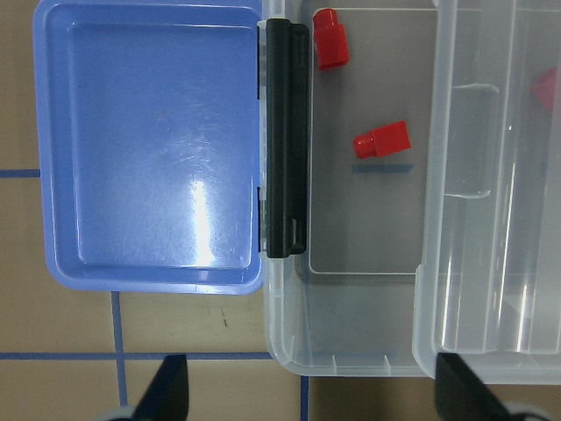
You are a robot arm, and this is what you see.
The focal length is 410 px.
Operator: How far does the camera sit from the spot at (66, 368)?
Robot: About 52.4 cm from the camera.
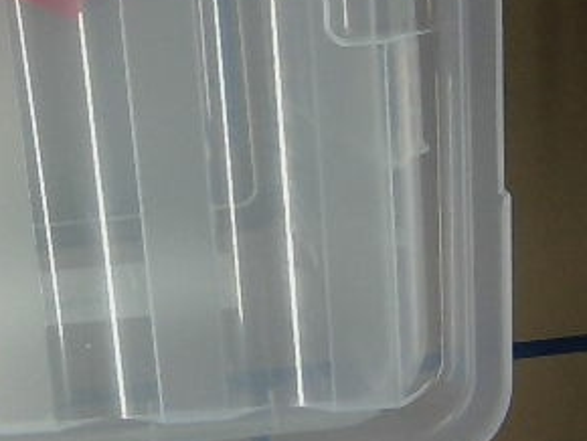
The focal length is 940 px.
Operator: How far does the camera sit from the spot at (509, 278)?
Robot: About 33.6 cm from the camera.
